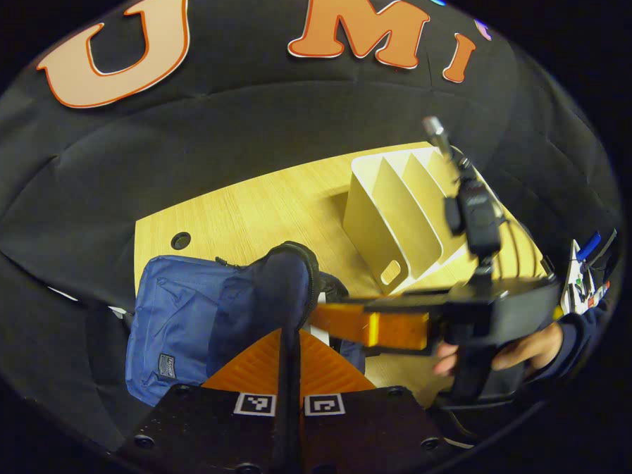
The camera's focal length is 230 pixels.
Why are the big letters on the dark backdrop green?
The letters aren't green; they are a pale orange color with darker orange edges.
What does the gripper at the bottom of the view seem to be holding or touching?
The gripper's orange fingers are at the blue bag, and they appear to be touching or gripping part of it.
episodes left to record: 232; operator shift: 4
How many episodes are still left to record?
There are 232 episodes left to record.
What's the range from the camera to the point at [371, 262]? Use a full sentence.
Seen from the camera, the point at [371, 262] lies at a depth of 463 millimeters.
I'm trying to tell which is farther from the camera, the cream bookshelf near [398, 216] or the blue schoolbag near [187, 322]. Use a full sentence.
Between the cream bookshelf near [398, 216] and the blue schoolbag near [187, 322], the object deeper in the scene is the cream bookshelf.
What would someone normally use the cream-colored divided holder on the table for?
Organizing files, books or magazines
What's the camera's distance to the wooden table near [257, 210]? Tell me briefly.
The depth of the wooden table near [257, 210] is 573 millimeters.
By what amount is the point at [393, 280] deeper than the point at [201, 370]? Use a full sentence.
Compared with the point at [201, 370], the point at [393, 280] is farther from the lens by 154 millimeters.
